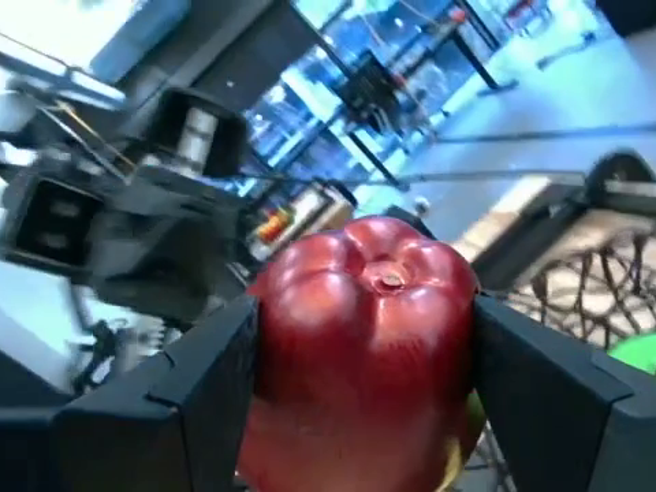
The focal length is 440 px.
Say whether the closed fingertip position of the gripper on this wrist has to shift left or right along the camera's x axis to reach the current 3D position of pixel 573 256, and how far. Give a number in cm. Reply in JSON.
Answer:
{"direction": "right", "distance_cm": 24.5}

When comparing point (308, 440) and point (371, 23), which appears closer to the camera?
point (308, 440)

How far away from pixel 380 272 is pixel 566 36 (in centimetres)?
436.0

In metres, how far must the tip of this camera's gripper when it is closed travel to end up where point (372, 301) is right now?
0.014

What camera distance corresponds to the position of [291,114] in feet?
13.632

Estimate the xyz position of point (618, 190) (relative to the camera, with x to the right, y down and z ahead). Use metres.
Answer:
(0.303, -0.058, 0.456)

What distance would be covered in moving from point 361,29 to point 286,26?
27.49 inches

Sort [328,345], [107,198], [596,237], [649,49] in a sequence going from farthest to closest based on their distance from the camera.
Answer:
[649,49] > [596,237] > [107,198] > [328,345]

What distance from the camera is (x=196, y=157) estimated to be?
0.259 m

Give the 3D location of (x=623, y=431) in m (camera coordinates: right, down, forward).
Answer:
(0.038, 0.024, 0.056)

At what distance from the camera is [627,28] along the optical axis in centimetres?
270.9

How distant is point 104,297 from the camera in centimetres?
21.2

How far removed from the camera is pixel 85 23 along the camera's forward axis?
3.255 metres

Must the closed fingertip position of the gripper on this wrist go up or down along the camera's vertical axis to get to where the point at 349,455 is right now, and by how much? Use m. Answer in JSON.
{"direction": "down", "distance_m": 0.026}

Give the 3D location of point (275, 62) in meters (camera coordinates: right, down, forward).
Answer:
(-0.482, -1.689, 4.054)

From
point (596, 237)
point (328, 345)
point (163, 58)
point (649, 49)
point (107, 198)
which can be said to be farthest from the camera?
point (163, 58)

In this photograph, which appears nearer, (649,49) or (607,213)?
(607,213)

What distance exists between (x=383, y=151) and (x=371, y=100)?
0.492 meters

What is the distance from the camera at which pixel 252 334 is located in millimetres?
90

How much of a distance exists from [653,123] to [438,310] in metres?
2.427

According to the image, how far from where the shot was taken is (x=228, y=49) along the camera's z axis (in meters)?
3.992

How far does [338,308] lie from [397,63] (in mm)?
4491

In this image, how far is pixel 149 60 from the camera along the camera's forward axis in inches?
153.02

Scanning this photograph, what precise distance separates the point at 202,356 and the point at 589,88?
10.838 feet

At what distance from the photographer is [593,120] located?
7.874 ft

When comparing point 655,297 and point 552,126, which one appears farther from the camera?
point 552,126

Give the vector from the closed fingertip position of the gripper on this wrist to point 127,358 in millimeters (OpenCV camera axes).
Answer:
(-115, 41, 120)
